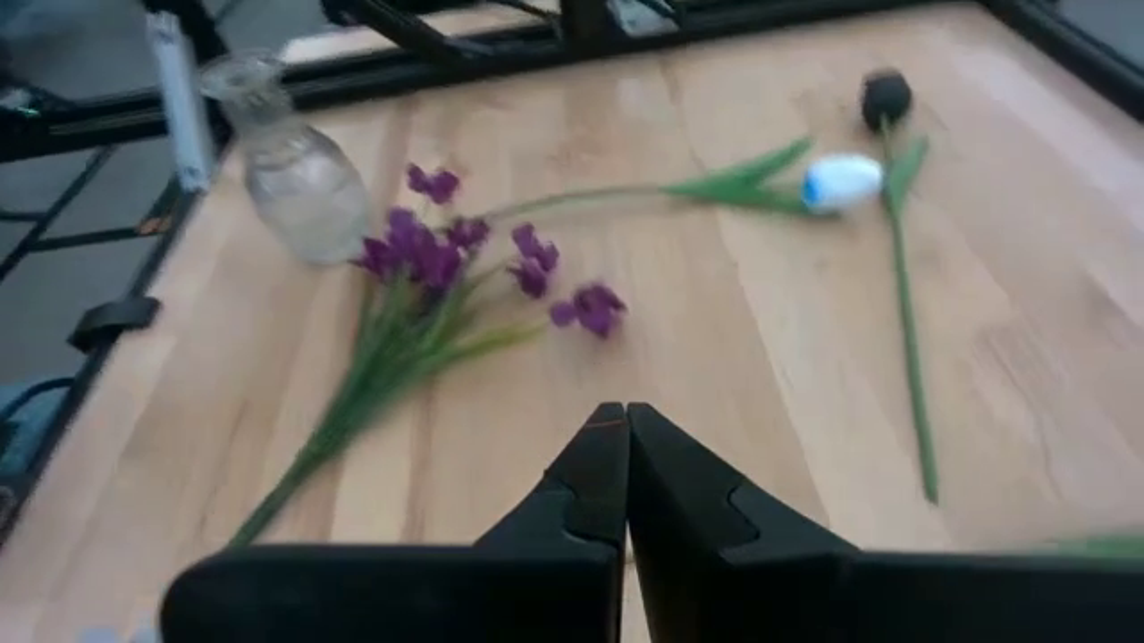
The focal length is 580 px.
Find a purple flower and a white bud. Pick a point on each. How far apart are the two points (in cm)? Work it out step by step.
Purple flower: at (594, 309), depth ≈ 32.5 cm
White bud: at (844, 175), depth ≈ 35.4 cm
Difference in the image plane ≈ 17.6 cm
Depth difference = 35.4 - 32.5 = 2.9 cm
Total distance = √(difference in the image plane² + depth difference²) = √(17.6² + 2.9²) = 17.8 cm
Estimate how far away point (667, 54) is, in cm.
55.1
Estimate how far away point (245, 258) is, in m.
0.44
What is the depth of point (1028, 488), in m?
0.25
